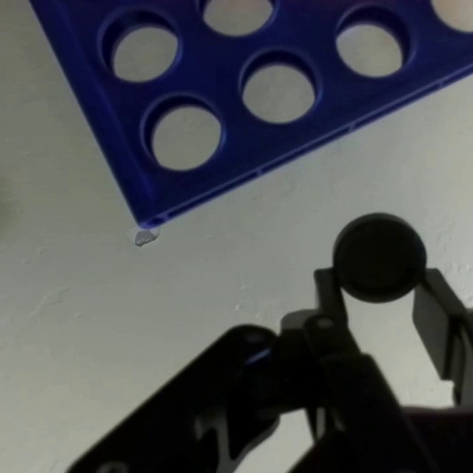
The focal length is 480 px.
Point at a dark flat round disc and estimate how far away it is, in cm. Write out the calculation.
Position in the image: (379, 256)
Edge pixels: (332, 258), (426, 258)
Apparent span = 426 - 332 = 94 px
Actual span: about 3.2 cm
Depth = focal length * actual span / apparent span = 480 * 3.2 / 94 = 16.3 cm
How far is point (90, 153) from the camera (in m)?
0.308
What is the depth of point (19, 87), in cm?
30.7
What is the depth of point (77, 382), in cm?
29.2
